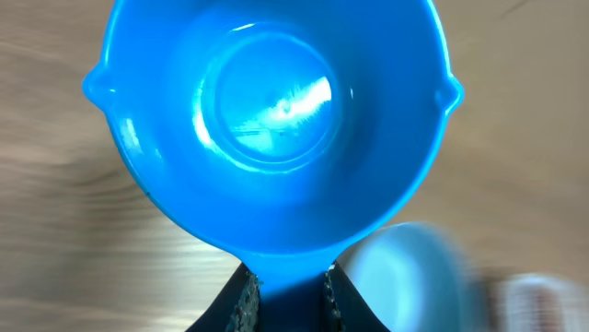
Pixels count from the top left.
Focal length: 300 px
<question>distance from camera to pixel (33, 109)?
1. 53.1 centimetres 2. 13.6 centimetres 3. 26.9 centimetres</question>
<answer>3.</answer>
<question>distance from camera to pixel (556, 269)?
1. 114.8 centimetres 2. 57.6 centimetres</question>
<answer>2.</answer>
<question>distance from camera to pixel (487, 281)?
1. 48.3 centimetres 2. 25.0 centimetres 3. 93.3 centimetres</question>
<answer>1.</answer>
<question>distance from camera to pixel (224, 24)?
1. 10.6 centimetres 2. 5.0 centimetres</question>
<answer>1.</answer>
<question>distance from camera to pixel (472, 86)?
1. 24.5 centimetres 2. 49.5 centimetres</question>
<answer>2.</answer>
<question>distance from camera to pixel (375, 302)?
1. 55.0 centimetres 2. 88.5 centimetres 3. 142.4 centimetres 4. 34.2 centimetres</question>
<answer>4.</answer>
